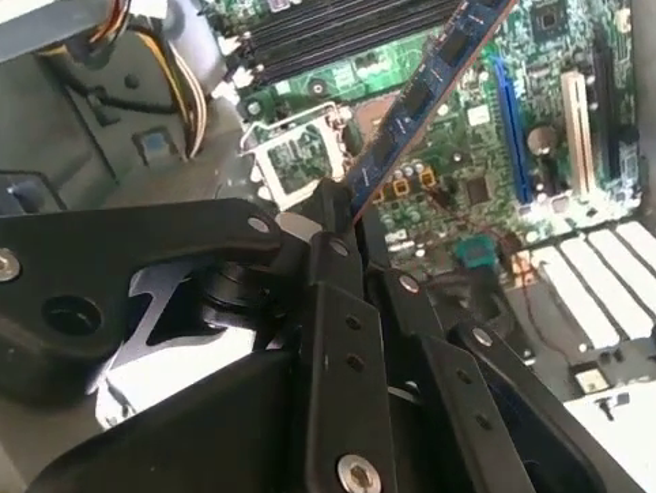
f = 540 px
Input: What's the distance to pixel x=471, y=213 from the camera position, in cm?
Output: 39.1cm
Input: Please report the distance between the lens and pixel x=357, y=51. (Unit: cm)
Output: 32.6cm
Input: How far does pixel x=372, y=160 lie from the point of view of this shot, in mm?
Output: 153mm
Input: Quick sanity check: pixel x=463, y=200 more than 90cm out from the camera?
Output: no
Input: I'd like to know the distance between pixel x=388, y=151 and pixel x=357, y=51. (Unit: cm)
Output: 20.2cm
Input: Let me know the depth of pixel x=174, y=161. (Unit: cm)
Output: 36.0cm
